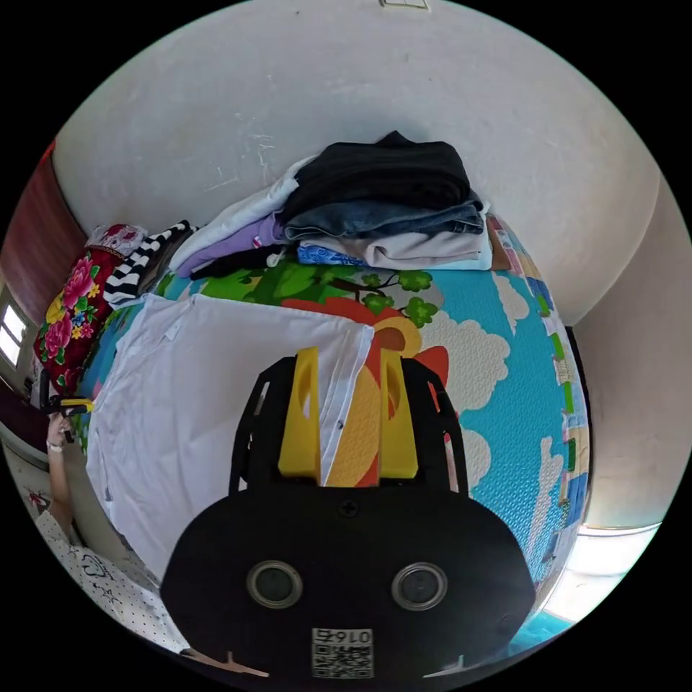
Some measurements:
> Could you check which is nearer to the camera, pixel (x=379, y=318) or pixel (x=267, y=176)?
Pixel (x=379, y=318)
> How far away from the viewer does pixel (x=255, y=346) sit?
35.3 centimeters
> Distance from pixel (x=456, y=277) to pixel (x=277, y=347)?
38.2 centimeters
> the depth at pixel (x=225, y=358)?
35.1 centimeters
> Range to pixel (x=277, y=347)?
34.4 centimeters
